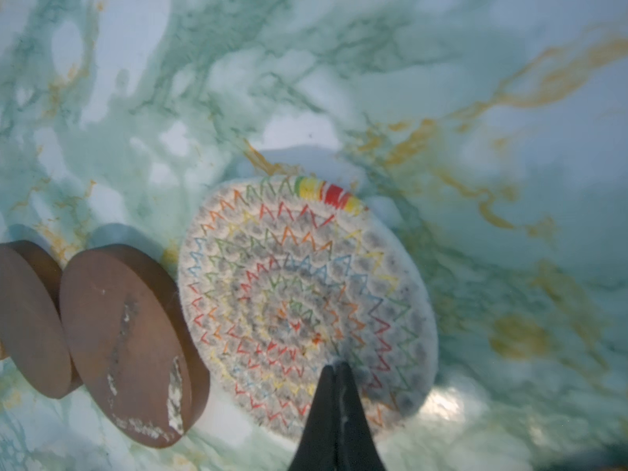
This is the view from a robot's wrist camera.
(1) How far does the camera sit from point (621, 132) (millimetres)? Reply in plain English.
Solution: It's roughly 55 mm from the lens.
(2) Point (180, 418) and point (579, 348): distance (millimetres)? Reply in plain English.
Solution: ~167 mm
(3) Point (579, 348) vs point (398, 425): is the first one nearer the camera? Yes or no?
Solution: Yes
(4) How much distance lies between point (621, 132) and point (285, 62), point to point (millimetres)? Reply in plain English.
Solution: roughly 93 mm
